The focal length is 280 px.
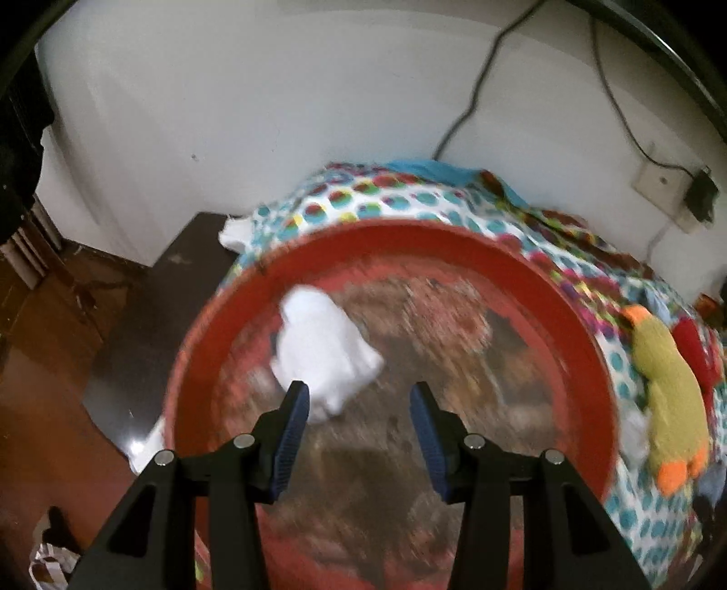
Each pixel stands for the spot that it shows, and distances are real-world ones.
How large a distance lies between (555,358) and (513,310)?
0.063 m

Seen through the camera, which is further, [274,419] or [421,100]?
[421,100]

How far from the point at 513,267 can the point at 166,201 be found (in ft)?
2.590

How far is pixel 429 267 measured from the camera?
0.860ft

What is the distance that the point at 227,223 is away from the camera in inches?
20.49

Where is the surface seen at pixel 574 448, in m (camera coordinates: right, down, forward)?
(0.184, 0.116, 0.165)

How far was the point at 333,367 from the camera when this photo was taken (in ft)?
0.534

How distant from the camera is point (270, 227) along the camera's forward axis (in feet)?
1.196

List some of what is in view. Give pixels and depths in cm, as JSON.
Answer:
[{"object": "white rolled cloth", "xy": [324, 352], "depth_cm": 16.7}, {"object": "red tray", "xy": [586, 363], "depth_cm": 18.3}]

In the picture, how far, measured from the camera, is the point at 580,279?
0.264m

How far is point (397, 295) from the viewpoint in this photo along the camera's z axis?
24.5cm

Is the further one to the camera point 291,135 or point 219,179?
point 219,179

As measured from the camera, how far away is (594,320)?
234 mm

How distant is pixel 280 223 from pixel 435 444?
0.332 metres

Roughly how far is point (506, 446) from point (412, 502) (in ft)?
0.271

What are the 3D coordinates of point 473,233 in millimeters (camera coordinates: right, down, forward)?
(107, -74, 238)

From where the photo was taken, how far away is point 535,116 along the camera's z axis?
0.228 meters

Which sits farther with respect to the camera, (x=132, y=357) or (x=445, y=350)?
(x=132, y=357)
